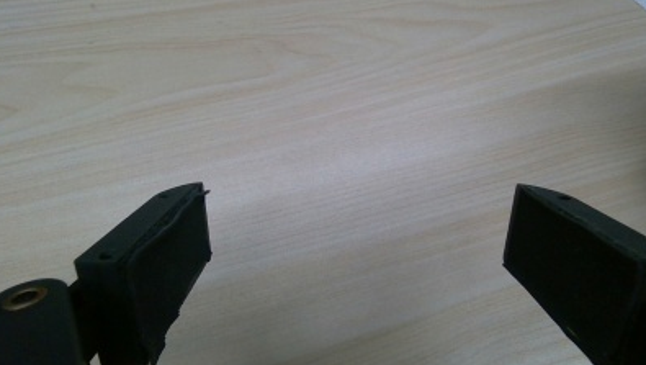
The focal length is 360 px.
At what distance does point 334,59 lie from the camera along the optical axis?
7.14 inches

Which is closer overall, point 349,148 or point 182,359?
point 182,359

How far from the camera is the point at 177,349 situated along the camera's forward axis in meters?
0.115

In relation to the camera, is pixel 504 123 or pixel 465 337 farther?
pixel 504 123

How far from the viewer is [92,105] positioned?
0.161 meters

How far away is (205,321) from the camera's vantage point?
0.119 m

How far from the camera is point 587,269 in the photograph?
0.230 feet

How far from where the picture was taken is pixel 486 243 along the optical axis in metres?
0.137

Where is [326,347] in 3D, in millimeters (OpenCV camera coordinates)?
(1, 55, 117)

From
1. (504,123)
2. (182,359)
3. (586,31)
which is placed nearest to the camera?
(182,359)

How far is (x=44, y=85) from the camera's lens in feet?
0.541

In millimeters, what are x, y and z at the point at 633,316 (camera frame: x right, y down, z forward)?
(55, 24, 62)

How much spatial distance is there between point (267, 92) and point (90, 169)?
82 mm

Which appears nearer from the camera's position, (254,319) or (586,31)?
(254,319)

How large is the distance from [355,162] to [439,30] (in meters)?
0.102

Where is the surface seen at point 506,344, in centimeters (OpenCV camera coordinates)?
(6.3, 5.5, 12.0)

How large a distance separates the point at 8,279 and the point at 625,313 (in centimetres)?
17.4

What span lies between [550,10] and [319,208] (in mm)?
191

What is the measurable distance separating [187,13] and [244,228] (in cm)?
13.1

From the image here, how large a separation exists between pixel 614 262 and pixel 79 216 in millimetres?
163

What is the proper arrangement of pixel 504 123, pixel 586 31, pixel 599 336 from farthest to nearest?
1. pixel 586 31
2. pixel 504 123
3. pixel 599 336

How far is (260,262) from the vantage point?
13.0cm

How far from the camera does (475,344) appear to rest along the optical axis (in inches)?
4.69
